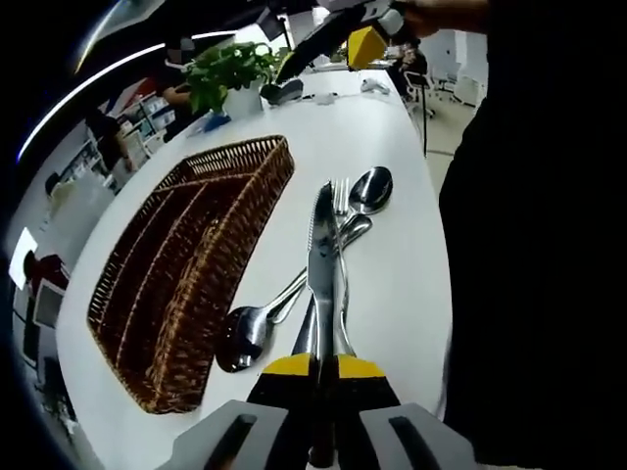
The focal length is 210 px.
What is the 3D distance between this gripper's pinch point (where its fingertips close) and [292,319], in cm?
4.3

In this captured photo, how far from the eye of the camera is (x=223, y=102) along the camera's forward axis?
1.626 ft

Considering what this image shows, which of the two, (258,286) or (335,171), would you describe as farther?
(335,171)

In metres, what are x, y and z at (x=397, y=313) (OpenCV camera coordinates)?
(0.057, 0.048, 0.151)

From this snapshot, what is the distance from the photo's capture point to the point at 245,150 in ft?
0.926

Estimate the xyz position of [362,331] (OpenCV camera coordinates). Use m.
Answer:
(0.029, 0.059, 0.148)

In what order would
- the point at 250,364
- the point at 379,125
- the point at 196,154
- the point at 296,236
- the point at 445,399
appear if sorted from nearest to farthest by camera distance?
the point at 445,399 < the point at 250,364 < the point at 296,236 < the point at 196,154 < the point at 379,125

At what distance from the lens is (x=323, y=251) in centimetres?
14.7

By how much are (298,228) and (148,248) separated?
223 mm

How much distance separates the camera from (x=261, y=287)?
7.16 inches

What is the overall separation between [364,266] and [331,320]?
2.63 inches

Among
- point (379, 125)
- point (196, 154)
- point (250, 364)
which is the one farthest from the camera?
point (379, 125)

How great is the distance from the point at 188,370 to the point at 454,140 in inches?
97.33

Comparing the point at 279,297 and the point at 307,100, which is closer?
the point at 279,297

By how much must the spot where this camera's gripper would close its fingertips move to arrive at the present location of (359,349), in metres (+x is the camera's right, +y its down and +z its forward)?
(0.028, 0.021, 0.016)

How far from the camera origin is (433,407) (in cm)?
10.3

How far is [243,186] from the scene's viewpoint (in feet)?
0.727

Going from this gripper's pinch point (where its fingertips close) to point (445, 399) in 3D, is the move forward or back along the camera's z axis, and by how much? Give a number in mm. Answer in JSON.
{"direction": "back", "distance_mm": 20}

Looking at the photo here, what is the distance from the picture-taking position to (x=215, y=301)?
0.156 metres

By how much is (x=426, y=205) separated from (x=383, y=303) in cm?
12.7

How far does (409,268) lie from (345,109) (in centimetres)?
47.4

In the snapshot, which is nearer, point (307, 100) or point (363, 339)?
point (363, 339)

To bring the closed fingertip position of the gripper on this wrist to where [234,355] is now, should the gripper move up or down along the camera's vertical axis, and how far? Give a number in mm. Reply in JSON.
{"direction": "down", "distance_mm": 33}

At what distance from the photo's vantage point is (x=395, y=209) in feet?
0.695

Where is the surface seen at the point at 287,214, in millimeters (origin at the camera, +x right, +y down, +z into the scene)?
(-43, -44, 230)

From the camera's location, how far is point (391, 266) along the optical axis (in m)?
0.175

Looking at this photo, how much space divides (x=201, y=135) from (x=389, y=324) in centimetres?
84.7
